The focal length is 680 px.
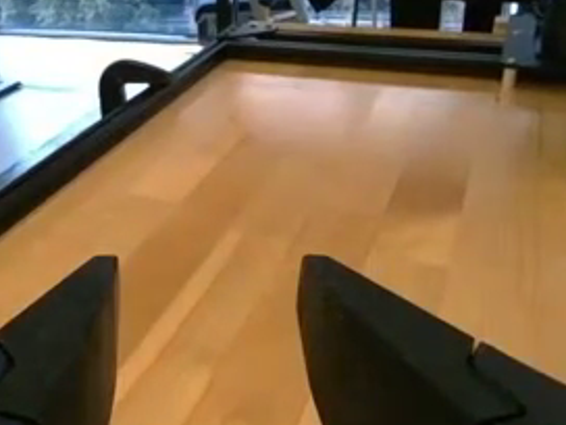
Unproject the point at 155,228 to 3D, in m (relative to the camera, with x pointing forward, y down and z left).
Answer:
(0.457, 0.011, 0.088)

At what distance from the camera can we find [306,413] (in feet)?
1.052

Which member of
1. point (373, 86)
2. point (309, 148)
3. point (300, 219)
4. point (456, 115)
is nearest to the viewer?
point (300, 219)

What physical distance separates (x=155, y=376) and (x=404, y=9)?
0.827m

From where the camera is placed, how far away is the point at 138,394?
32.3 cm

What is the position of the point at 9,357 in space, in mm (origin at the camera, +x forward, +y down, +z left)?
(68, 15, 29)

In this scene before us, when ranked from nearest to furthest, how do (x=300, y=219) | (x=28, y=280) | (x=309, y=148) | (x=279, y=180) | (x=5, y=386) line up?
(x=5, y=386) < (x=28, y=280) < (x=300, y=219) < (x=279, y=180) < (x=309, y=148)

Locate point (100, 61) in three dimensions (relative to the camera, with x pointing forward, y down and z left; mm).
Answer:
(3279, -763, 918)

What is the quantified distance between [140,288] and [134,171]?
158 millimetres

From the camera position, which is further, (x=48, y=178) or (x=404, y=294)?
(x=48, y=178)

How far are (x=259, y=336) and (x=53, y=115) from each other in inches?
100.83

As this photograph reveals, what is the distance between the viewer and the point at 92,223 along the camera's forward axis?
1.498 feet

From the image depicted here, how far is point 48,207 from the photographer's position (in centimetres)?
47.5

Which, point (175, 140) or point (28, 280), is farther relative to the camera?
point (175, 140)

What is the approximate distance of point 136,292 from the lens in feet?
1.286

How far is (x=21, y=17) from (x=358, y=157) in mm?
3348

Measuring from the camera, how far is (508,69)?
0.702 m

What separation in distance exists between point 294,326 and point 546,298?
0.140 meters

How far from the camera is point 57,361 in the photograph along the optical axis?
68 millimetres

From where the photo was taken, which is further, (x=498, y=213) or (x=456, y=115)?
(x=456, y=115)

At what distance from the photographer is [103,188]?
0.504 meters

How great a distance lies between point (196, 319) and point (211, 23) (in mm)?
2317

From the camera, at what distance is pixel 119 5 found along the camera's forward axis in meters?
3.324
